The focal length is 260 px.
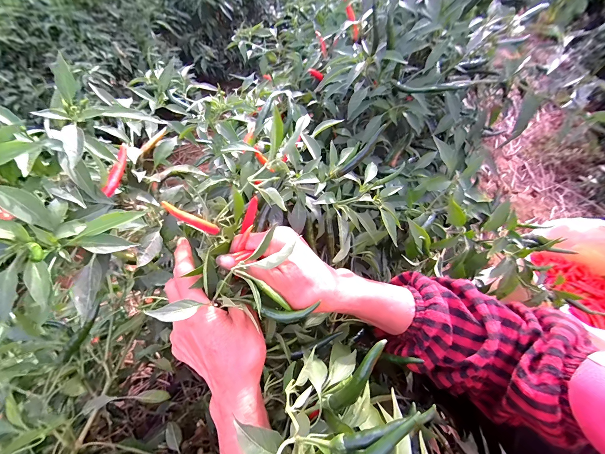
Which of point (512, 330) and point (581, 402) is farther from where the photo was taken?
point (512, 330)

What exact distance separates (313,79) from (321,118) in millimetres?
78

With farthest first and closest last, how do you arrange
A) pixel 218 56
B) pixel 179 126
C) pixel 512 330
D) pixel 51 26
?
pixel 218 56, pixel 51 26, pixel 179 126, pixel 512 330

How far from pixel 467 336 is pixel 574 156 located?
180.2 cm

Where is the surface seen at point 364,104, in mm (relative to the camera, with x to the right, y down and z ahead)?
(106, -209, 448)

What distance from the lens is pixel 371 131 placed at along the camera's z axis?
0.424 m

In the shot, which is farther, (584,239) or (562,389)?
(584,239)

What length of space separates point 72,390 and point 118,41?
1340 millimetres

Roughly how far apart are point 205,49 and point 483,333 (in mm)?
1662

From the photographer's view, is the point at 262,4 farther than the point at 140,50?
Yes

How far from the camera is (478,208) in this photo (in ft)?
1.197

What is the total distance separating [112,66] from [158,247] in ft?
3.771

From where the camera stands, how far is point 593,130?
4.789ft

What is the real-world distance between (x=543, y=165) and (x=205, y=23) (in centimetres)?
195.5

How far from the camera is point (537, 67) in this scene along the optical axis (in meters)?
0.483

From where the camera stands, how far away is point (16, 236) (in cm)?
20.2

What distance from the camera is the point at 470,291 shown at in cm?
25.9

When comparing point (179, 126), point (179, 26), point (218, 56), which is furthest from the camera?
point (218, 56)

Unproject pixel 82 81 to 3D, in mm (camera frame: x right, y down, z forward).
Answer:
(-739, -488, 875)

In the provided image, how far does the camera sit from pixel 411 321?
255mm

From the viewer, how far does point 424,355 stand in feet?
0.829

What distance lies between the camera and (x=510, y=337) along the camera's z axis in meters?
0.258

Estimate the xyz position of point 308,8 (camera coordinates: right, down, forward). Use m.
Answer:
(0.017, -0.622, 0.744)
